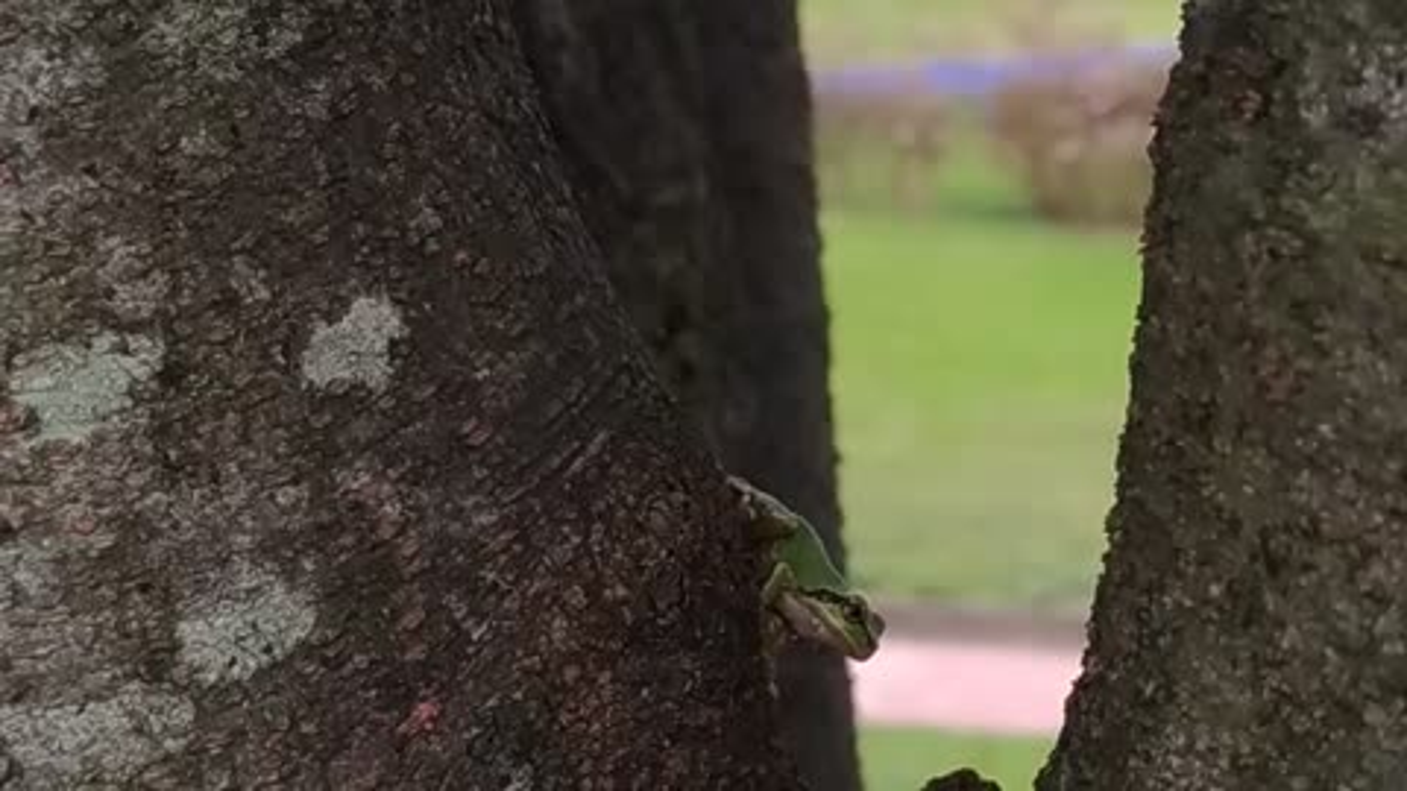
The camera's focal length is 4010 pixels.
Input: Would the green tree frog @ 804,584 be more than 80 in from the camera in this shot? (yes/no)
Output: no
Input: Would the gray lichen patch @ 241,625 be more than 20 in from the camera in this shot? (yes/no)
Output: yes
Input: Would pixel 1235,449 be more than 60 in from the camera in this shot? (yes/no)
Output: no
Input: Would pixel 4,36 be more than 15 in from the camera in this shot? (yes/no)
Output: yes
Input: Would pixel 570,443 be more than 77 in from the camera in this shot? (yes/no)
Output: no
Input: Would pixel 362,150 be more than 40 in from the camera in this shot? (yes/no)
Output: no
